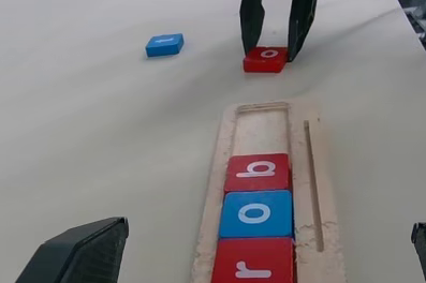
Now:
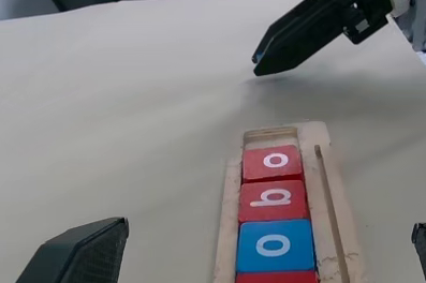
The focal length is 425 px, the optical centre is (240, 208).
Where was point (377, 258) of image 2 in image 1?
[353, 228]
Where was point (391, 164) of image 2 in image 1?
[376, 139]
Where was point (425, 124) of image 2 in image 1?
[414, 101]
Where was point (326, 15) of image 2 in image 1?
moved
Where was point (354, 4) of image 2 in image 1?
moved
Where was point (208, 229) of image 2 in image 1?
[197, 198]
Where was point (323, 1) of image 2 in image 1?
moved
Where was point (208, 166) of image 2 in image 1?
[201, 139]
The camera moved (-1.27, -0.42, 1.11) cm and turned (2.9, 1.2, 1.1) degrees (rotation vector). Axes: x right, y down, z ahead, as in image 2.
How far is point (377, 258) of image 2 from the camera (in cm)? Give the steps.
Match in image 1: (353, 228)
Lens distortion: small
Without the rotation = (353, 228) rotated by (-2.9, -1.2, -1.1) degrees = (344, 247)
Parallax in x = 344 − 377 = -33 px
Pixels from centre = 344 − 240 = 104 px
Depth = (focal length × move right − pixels from centre × move ahead) ÷ parallax = (425 × (-1.27) − 104 × 1.11) ÷ (-33) = (-539.75 − 115.44) ÷ (-33) = -655.19 ÷ (-33) = 19.9 cm
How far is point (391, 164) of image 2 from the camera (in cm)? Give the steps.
Match in image 1: (376, 139)
Lens distortion: small
Without the rotation = (376, 139) rotated by (-2.9, -1.2, -1.1) degrees = (364, 159)
Parallax in x = 364 − 391 = -27 px
Pixels from centre = 364 − 240 = 124 px
Depth = (focal length × move right − pixels from centre × move ahead) ÷ parallax = (425 × (-1.27) − 124 × 1.11) ÷ (-27) = (-539.75 − 137.64) ÷ (-27) = -677.39 ÷ (-27) = 25.1 cm
